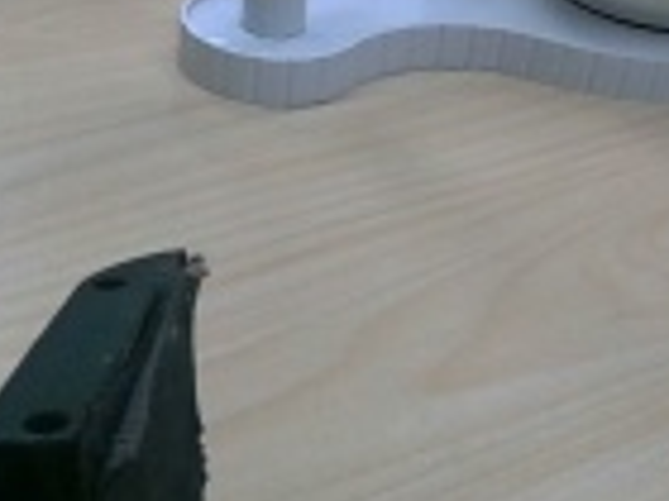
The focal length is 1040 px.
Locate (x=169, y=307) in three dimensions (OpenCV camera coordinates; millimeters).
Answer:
(-14, 5, 92)

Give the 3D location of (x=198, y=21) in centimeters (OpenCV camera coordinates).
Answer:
(-4.2, -7.0, 32.0)

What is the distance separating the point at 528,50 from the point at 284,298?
144 millimetres

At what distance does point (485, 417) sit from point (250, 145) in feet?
0.371

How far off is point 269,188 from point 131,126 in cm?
4.8

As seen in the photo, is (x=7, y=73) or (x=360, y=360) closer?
(x=360, y=360)

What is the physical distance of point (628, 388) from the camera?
8.99 inches

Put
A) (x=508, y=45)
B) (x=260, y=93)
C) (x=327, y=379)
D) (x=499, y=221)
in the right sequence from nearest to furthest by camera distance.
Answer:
(x=327, y=379) → (x=499, y=221) → (x=260, y=93) → (x=508, y=45)

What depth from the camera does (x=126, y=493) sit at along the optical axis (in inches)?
2.99

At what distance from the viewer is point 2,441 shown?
71mm

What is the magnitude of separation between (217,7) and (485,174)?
0.104 meters

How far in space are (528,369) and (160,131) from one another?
4.97 inches

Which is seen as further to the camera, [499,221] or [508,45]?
[508,45]

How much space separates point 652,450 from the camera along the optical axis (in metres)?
0.214

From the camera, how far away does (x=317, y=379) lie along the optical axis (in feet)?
0.725

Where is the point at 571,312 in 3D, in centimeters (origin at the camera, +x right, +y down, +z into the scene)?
(5.7, 1.5, 24.8)

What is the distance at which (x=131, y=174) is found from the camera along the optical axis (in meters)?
0.274

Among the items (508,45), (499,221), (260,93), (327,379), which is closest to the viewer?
(327,379)

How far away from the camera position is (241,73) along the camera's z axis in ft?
1.010

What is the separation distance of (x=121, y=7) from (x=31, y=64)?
4.9 cm

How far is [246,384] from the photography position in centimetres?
21.8

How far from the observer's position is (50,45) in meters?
0.328

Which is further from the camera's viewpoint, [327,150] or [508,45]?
[508,45]
